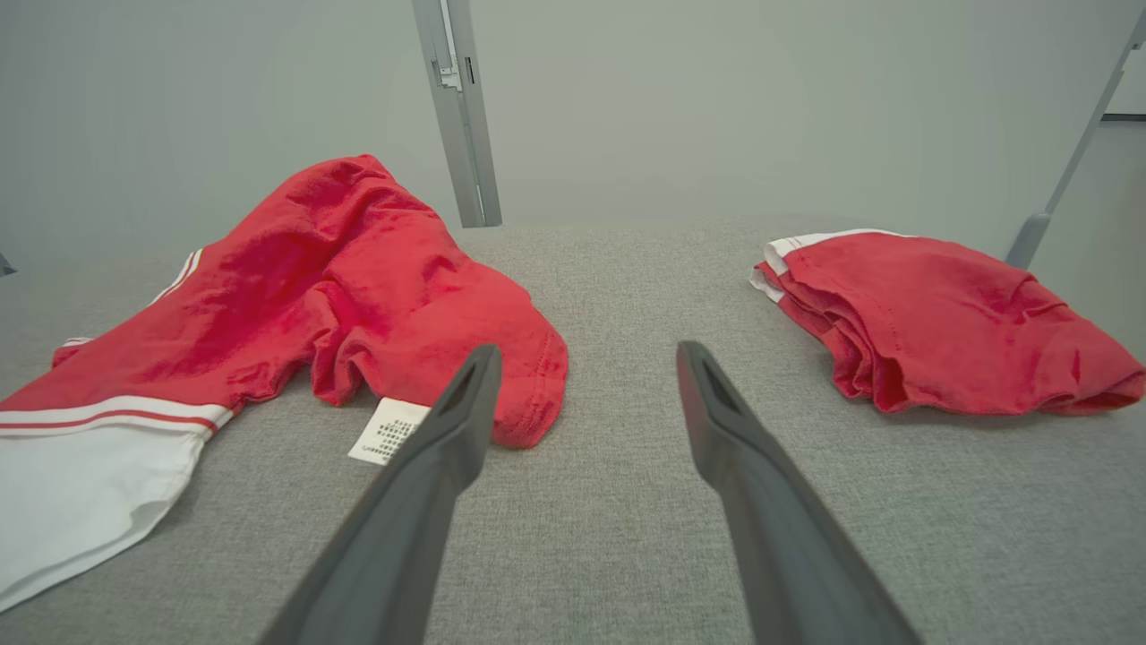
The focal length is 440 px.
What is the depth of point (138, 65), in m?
0.64
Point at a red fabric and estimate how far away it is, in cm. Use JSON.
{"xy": [945, 330], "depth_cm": 22.7}
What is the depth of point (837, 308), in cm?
24.6
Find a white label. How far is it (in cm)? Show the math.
Pixel: (396, 419)
Endpoints: (368, 461), (407, 402)
Apparent span = √((407 - 368)² + (461 - 402)²) = 71 px
Actual span ≈ 3.0 cm
Distance = focal length · actual span / apparent span = 440 · 3.0 / 71 = 18.6 cm
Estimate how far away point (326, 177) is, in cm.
33.9
